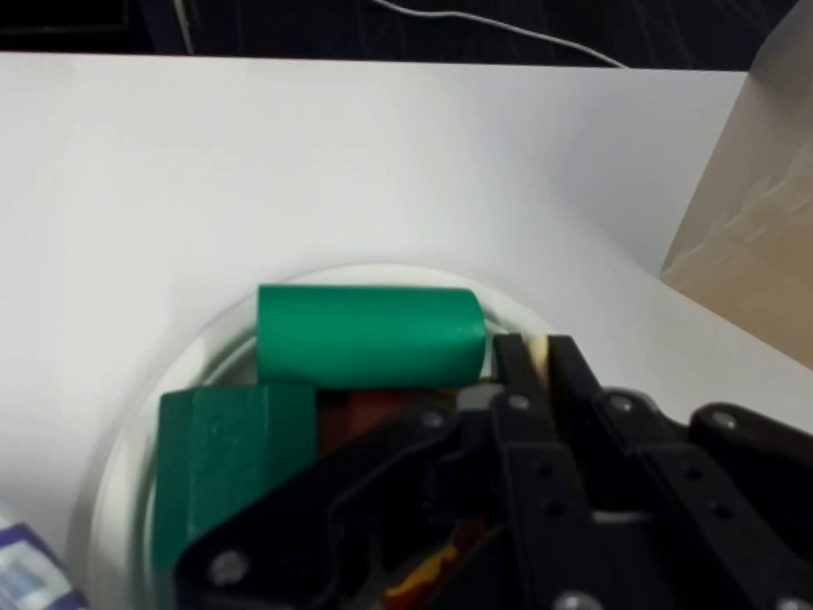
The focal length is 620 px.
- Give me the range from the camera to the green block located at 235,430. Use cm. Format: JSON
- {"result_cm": 14.7}
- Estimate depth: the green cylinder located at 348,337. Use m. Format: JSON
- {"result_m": 0.164}
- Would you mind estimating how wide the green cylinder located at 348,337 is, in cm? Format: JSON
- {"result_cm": 2.8}
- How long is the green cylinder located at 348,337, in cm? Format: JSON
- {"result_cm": 6.0}
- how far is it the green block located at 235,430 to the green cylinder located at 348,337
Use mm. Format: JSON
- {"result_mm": 37}
